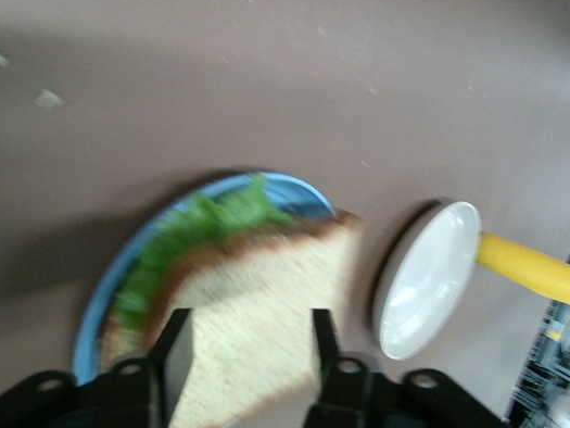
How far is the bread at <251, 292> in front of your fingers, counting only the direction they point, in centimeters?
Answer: 6.5
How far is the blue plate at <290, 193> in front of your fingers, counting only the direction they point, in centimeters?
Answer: 13.8
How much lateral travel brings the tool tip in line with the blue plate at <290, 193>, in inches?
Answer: 0.7 right
